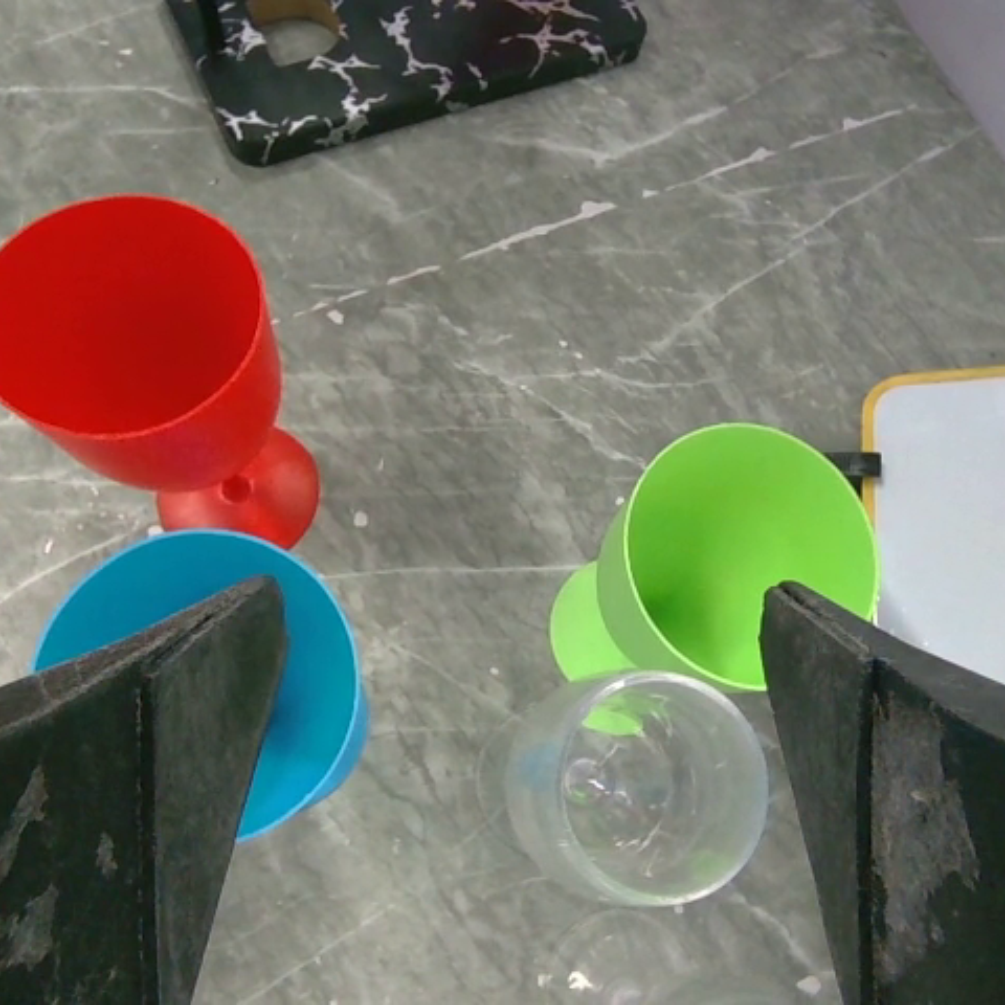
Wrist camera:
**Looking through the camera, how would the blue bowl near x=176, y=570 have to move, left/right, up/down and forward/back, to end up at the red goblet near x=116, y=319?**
Left: 1.7 in, up: 3.3 in and forward: 1.8 in.

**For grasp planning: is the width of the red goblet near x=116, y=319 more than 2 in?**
Yes.

